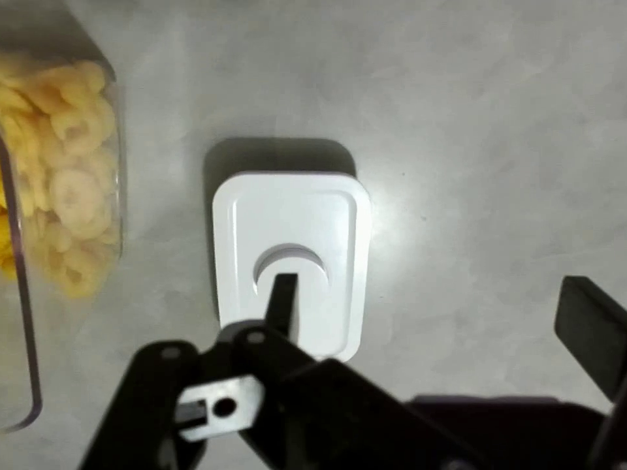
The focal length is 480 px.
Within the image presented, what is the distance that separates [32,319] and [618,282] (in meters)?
0.421

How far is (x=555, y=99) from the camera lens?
0.323m

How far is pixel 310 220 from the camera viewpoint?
0.342 m

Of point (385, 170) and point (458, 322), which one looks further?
point (458, 322)

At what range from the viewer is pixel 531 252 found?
37.5cm

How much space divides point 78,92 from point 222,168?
9.8 cm

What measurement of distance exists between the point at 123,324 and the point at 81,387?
0.253 ft

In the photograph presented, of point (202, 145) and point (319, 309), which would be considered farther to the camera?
point (319, 309)

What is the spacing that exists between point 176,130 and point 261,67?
7.0 cm

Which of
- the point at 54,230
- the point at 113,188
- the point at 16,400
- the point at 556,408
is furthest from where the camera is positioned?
the point at 16,400

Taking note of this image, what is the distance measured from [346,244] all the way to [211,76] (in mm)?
149

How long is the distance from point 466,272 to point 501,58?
6.41 inches

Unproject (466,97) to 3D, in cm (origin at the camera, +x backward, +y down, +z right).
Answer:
(-31.9, -9.3, 10.3)

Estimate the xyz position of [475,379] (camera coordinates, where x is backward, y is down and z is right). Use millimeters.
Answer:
(-431, 133, 149)

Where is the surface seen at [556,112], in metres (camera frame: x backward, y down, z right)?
(-0.326, -0.086, 0.170)

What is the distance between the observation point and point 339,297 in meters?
0.377

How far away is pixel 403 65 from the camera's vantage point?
0.308 meters

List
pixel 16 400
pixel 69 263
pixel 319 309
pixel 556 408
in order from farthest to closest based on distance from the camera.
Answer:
pixel 16 400
pixel 319 309
pixel 69 263
pixel 556 408

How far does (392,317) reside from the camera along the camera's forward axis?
39.5 cm

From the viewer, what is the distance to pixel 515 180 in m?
0.347

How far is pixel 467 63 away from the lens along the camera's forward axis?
0.310 m

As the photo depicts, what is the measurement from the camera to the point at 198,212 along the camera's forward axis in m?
0.348
